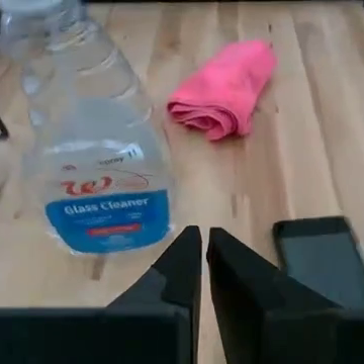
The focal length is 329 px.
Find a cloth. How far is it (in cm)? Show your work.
Pixel: (224, 86)
Edge pixels: (194, 73), (258, 99)
Apparent span = sqrt((258 - 194)**2 + (99 - 73)**2) = 69 px
Real span ~ 8.7 cm
Distance from the camera = focal length * real span / apparent span = 329 * 8.7 / 69 = 41.5 cm
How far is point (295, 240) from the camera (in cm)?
31.5
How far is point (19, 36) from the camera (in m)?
0.164
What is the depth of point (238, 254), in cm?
8.2
